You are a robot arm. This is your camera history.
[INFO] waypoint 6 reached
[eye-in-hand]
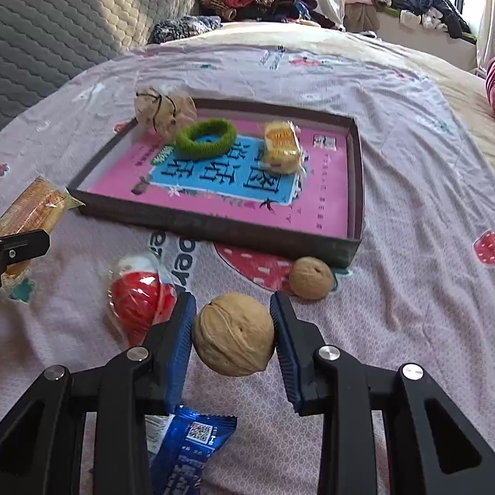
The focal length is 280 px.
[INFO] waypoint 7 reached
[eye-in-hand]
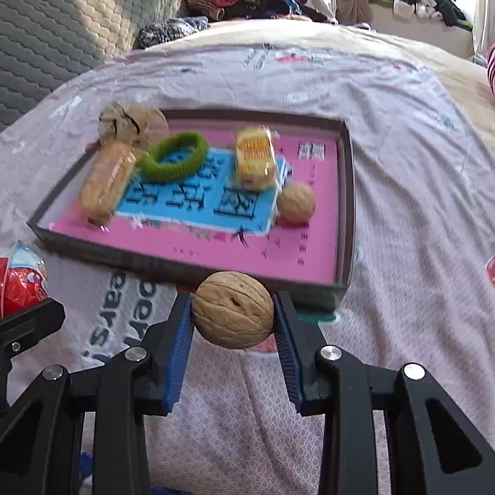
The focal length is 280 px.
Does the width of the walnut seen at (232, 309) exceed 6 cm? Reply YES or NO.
NO
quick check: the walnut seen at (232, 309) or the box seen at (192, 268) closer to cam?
walnut
